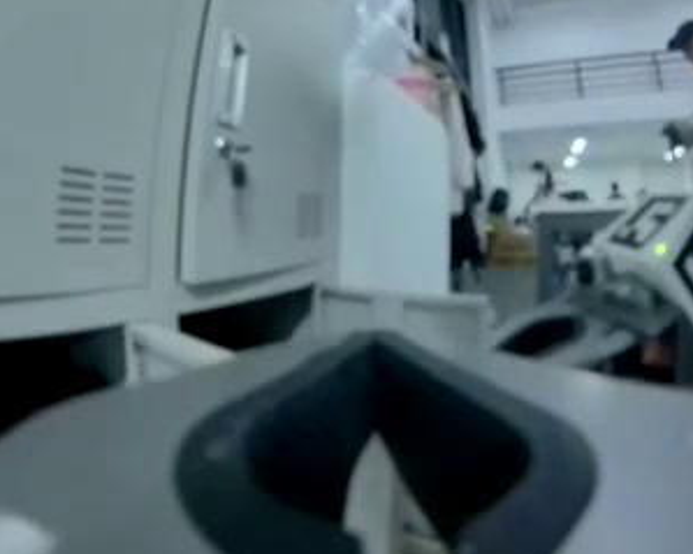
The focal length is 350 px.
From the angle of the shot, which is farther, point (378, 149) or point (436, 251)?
point (436, 251)

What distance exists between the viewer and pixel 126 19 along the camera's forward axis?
0.223 meters

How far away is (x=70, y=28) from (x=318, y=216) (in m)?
0.382

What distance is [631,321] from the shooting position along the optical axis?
0.597 feet

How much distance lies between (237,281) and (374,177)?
0.291m

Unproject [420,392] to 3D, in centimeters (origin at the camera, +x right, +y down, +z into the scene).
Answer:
(1.9, 3.1, 9.6)

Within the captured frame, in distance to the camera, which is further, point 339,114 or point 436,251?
point 436,251

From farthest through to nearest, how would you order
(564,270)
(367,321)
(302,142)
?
(564,270) → (367,321) → (302,142)

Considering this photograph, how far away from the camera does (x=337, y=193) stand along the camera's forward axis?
0.552m

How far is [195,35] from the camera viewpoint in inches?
11.21

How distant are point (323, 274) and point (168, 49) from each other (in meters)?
0.372

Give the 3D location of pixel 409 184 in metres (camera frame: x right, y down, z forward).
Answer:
(0.132, -0.190, 0.708)

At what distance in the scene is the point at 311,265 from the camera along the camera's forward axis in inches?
20.24

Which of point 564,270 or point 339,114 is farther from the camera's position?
point 564,270

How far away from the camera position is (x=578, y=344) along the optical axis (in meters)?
0.206

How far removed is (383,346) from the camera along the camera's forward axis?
0.112 m

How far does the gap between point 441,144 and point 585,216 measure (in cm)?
74.4

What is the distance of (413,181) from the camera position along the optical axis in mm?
727

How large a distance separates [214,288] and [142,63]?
0.234 metres

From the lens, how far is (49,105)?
7.79 inches

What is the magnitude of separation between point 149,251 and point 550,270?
141.0 cm

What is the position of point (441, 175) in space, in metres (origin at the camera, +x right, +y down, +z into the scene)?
(0.256, -0.265, 0.888)

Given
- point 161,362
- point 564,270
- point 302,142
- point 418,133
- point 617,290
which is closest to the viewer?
point 617,290
